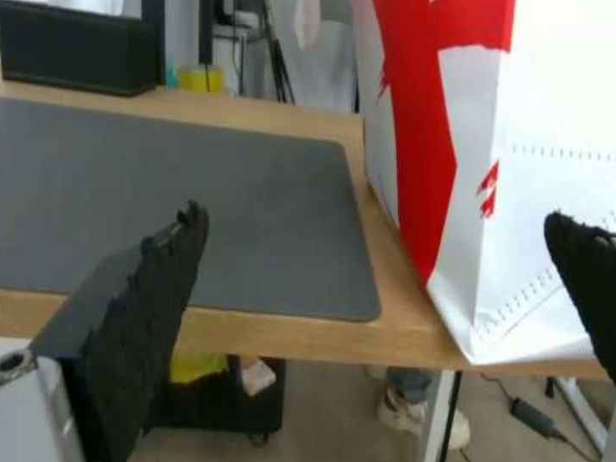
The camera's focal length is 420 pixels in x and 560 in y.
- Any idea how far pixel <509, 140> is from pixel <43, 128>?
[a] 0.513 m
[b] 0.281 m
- [a]
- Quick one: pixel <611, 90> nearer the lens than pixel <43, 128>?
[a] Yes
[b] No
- [a]
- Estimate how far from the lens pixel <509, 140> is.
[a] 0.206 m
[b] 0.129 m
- [a]
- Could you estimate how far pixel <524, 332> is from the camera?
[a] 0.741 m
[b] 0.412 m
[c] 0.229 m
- [c]
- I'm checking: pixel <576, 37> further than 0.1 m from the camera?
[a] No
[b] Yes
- [b]
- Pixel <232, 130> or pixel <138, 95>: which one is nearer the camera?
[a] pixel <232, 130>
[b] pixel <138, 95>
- [a]
